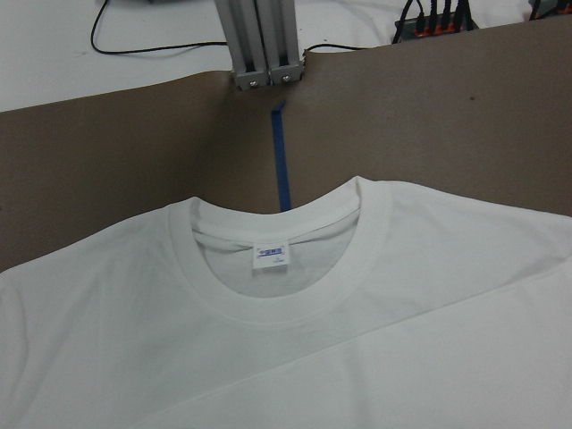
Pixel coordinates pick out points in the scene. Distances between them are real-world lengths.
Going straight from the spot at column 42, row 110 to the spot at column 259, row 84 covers 9.3 inches.
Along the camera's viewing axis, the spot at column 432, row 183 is 14.3 inches out.
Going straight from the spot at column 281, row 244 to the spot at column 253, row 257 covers 1.1 inches.
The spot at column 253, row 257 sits 13.9 inches from the camera.
